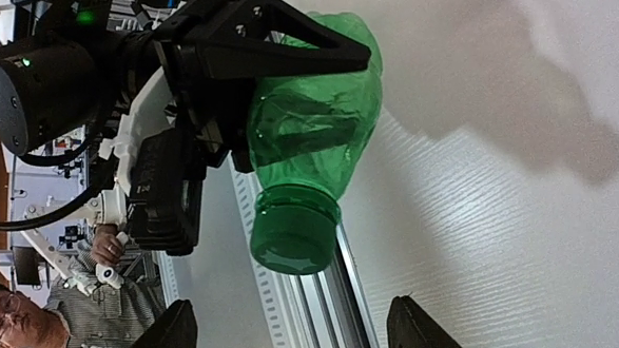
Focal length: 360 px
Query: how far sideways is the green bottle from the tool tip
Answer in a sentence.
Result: Compared with the fingertips, the green bottle sits off to the side by 1.2cm right.
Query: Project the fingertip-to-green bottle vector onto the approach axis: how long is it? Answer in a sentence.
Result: Measured along the approach axis, the fingertips are short of the green bottle by 7.5cm.
